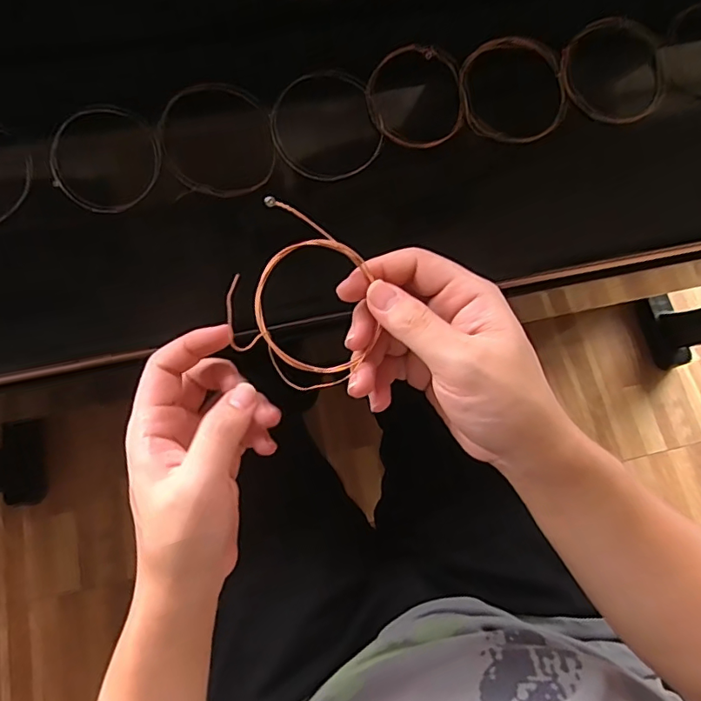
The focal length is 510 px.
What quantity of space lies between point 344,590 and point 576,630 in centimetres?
18.4

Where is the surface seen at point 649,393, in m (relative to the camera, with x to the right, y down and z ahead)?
(0.624, 0.090, 1.073)

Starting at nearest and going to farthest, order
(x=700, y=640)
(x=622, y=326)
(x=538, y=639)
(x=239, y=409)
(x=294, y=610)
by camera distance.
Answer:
(x=239, y=409), (x=700, y=640), (x=538, y=639), (x=294, y=610), (x=622, y=326)

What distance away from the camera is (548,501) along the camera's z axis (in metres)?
0.28

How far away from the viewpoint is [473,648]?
341mm

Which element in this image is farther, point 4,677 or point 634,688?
point 4,677

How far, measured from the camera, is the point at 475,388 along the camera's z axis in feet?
0.75

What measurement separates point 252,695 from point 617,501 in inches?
12.26

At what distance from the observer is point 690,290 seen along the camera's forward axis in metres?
1.13

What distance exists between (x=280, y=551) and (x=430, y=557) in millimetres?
132

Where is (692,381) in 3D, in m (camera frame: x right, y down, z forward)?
(0.715, 0.065, 1.073)

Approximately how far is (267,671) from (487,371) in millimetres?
321

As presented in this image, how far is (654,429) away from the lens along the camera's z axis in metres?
1.05

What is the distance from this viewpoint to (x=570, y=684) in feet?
1.02

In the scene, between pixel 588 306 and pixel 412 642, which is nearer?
pixel 412 642

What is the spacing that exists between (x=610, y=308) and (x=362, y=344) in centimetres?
104.5

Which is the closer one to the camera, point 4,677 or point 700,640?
point 700,640

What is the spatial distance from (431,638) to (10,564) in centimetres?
94.2

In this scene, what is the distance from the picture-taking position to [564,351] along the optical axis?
44.43 inches

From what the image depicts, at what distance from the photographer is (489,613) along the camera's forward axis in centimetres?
40.3

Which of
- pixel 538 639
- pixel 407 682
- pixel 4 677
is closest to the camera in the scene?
pixel 407 682

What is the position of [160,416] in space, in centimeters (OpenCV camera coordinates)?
(-9.8, 3.4, 26.4)

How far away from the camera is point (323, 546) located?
463 millimetres
